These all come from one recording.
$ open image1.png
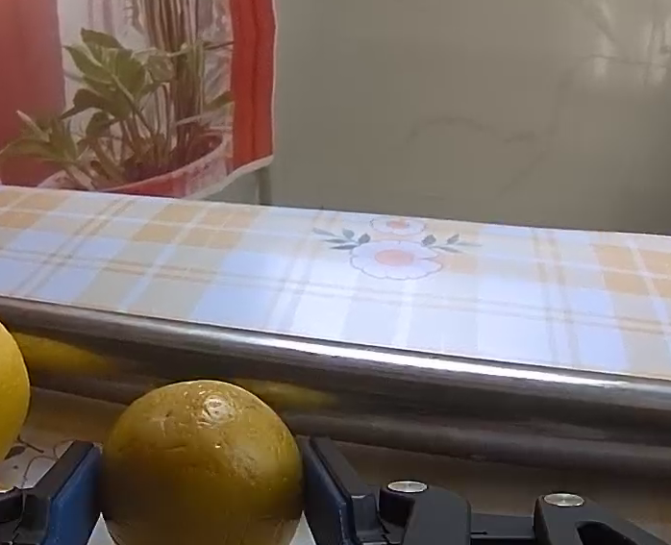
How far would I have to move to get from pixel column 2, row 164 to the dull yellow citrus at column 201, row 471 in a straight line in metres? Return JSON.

{"value_m": 0.804}

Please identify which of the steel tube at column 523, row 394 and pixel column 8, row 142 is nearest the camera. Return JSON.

{"value": "steel tube at column 523, row 394"}

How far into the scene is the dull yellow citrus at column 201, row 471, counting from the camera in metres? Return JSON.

{"value_m": 0.117}

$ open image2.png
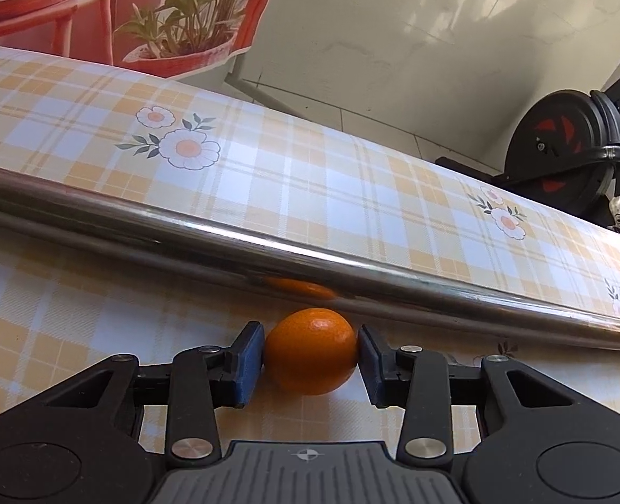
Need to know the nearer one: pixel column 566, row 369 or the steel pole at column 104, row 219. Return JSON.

{"value": "steel pole at column 104, row 219"}

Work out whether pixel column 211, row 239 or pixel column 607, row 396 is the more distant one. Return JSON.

{"value": "pixel column 607, row 396"}

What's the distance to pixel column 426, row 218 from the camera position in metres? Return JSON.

{"value_m": 0.277}

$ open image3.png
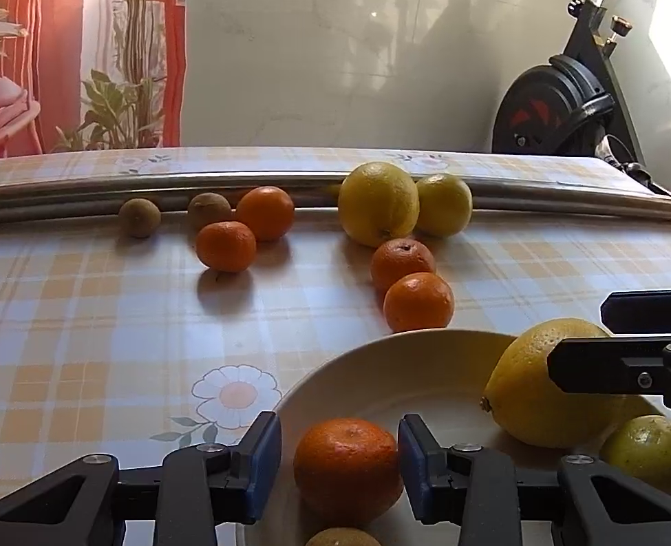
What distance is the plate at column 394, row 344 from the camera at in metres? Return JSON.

{"value_m": 0.223}

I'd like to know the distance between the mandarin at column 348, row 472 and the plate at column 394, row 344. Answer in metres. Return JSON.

{"value_m": 0.087}

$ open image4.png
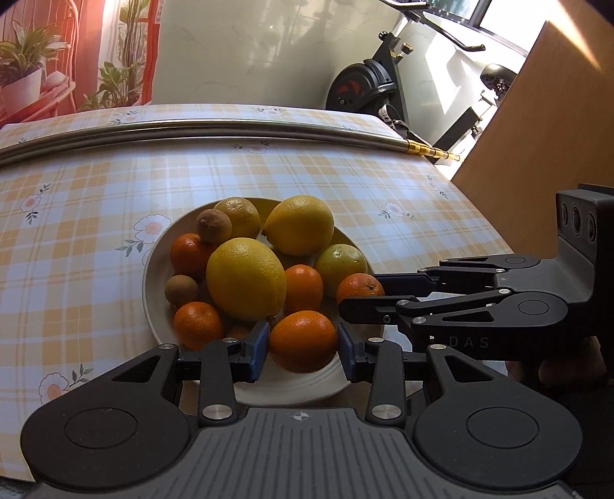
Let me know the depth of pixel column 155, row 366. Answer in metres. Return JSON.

{"value_m": 0.076}

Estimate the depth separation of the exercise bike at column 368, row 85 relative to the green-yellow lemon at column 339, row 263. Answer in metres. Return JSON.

{"value_m": 0.895}

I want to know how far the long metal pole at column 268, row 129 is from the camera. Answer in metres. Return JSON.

{"value_m": 0.405}

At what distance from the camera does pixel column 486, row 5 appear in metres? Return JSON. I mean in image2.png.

{"value_m": 0.988}

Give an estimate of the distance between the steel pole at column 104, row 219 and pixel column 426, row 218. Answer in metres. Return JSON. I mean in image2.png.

{"value_m": 0.212}

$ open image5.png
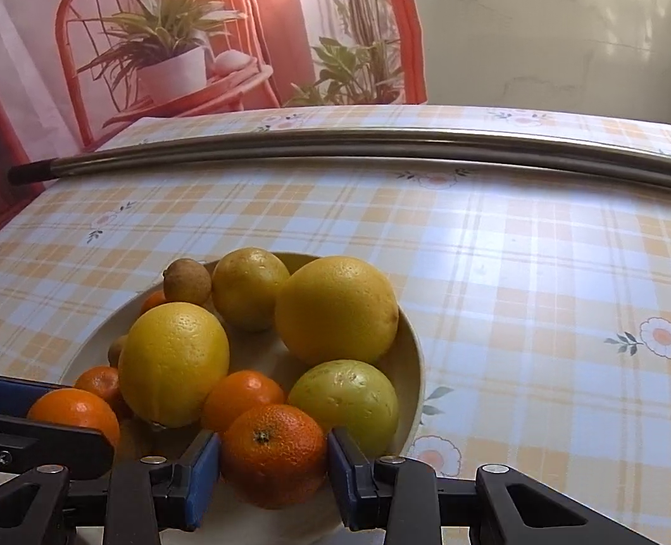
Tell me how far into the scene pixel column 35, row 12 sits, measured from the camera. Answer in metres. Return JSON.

{"value_m": 0.588}

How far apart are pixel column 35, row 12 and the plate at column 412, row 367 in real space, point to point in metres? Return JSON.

{"value_m": 0.808}

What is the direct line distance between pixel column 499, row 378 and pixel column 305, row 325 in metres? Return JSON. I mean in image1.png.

{"value_m": 0.090}

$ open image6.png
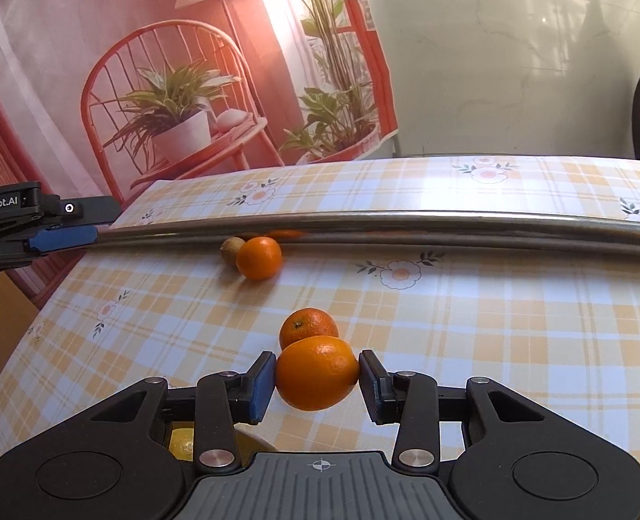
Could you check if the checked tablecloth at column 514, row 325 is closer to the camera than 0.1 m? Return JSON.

{"value": false}

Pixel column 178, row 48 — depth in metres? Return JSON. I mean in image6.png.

{"value_m": 0.600}

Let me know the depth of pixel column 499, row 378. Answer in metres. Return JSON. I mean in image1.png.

{"value_m": 0.187}

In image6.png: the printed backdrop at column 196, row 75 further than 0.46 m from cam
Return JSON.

{"value": true}

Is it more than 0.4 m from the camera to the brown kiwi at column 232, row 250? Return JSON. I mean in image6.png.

{"value": false}

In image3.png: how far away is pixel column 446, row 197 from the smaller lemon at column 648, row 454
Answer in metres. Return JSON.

{"value_m": 0.230}

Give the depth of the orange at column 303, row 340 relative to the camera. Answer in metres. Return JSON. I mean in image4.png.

{"value_m": 0.128}

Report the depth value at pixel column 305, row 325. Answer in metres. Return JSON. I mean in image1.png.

{"value_m": 0.258}

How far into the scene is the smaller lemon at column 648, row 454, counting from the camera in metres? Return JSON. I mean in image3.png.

{"value_m": 0.161}

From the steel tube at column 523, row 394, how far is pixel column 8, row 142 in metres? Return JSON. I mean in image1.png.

{"value_m": 0.786}

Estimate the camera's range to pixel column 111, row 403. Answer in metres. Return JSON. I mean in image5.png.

{"value_m": 0.211}

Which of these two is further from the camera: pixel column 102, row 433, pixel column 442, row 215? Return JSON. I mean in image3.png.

{"value": "pixel column 442, row 215"}

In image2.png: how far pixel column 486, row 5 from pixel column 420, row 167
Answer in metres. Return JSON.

{"value_m": 1.075}

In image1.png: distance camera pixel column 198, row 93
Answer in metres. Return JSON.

{"value_m": 1.014}

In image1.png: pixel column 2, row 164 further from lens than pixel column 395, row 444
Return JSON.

{"value": true}

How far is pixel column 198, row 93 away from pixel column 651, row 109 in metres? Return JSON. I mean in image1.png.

{"value_m": 0.801}

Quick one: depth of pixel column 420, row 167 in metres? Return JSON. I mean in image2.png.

{"value_m": 0.324}

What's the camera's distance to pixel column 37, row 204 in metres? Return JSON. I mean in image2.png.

{"value_m": 0.144}

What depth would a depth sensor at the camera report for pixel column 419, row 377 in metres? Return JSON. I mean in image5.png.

{"value_m": 0.199}

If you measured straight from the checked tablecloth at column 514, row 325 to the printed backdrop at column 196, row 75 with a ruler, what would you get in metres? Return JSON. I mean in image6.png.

{"value_m": 0.770}

